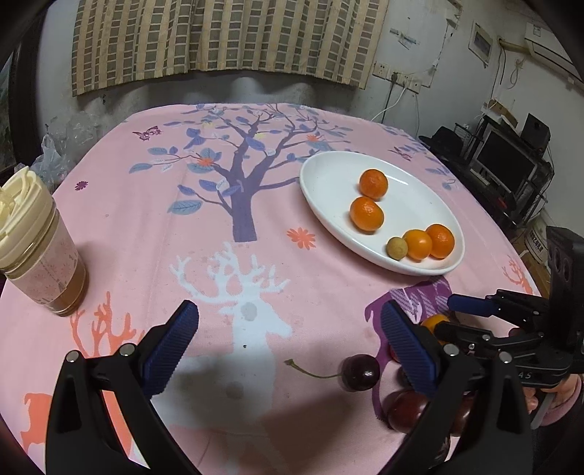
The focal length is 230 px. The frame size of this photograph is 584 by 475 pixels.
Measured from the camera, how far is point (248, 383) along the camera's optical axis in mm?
137

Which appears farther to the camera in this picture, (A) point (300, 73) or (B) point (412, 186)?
(A) point (300, 73)

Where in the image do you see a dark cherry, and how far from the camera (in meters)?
[359,371], 0.137 meters

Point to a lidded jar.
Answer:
[34, 244]

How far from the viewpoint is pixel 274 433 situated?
11.3cm

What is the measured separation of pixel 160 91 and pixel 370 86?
1048 millimetres

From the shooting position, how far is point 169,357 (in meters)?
0.075

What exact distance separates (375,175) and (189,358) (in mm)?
316

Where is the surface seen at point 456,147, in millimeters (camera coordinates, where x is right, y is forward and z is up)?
(955, 936, 531)

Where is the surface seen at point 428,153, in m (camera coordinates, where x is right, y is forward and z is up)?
(0.426, 0.553, 0.266)

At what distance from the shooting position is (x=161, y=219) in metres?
0.224

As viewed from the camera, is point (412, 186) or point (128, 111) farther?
point (128, 111)

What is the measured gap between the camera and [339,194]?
12.22 inches

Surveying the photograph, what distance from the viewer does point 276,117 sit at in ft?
1.627

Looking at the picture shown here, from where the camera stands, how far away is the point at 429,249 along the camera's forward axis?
0.740 ft

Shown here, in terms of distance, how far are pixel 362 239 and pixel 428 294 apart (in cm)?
10.3

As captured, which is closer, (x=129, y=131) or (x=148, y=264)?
(x=148, y=264)

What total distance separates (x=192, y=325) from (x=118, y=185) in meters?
0.274

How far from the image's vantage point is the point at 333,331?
0.178 metres
